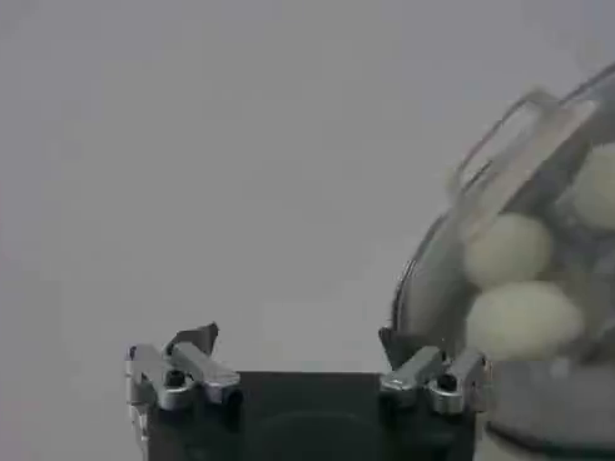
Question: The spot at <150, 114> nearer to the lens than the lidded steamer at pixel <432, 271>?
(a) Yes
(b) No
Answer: (b) No

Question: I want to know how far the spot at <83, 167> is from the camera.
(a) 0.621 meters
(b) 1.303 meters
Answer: (a) 0.621 meters

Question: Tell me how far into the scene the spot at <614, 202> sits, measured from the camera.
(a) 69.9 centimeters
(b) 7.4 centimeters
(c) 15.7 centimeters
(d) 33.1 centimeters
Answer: (d) 33.1 centimeters

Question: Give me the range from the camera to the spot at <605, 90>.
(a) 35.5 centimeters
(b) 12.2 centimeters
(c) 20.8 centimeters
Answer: (a) 35.5 centimeters

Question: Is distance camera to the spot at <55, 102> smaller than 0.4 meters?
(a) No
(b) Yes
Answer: (a) No

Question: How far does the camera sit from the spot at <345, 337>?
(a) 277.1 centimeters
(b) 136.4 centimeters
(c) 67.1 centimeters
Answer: (c) 67.1 centimeters

